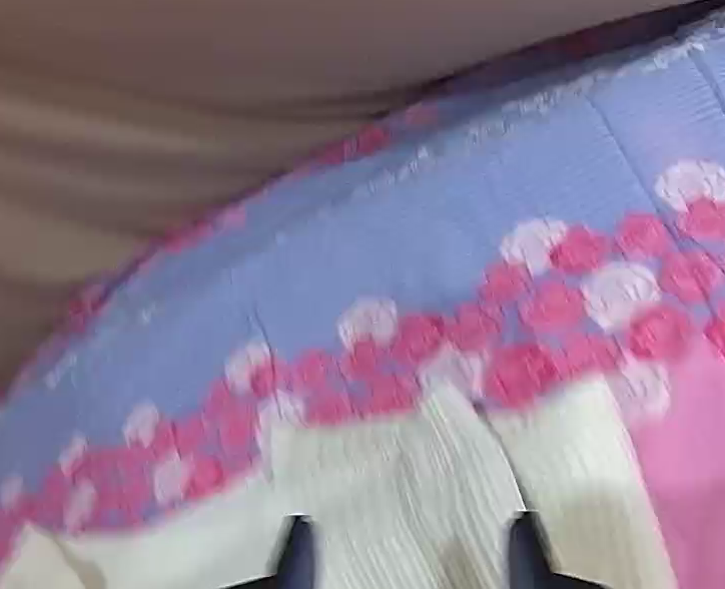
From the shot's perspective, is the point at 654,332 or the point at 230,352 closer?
the point at 654,332

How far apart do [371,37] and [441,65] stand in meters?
0.073

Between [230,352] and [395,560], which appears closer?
[395,560]

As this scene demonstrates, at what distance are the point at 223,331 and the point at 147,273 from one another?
0.717 feet

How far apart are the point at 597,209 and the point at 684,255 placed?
6.2 centimetres

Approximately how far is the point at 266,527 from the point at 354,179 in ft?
0.964

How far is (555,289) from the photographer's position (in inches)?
11.73

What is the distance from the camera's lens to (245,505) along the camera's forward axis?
0.311 m

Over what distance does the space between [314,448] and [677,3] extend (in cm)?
39.1

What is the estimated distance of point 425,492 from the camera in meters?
0.245

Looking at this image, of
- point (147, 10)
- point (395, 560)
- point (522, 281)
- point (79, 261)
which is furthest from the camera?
point (79, 261)

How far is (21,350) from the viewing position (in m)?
0.709

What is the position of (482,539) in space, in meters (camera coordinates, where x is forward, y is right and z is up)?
(0.215, 0.044, -0.091)

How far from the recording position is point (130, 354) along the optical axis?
19.94 inches

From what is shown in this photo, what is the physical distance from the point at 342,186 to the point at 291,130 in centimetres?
8.4

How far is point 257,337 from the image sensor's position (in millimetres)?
413

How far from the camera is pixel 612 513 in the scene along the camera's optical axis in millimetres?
198

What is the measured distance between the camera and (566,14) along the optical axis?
400mm

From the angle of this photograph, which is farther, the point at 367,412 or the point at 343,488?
the point at 367,412

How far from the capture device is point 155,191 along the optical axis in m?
0.575

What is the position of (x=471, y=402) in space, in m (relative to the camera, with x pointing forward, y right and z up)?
(0.278, 0.050, -0.049)

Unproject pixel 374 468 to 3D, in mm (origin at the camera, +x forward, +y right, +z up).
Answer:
(275, 5, -79)

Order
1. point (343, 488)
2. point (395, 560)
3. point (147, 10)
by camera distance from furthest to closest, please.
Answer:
point (147, 10), point (343, 488), point (395, 560)
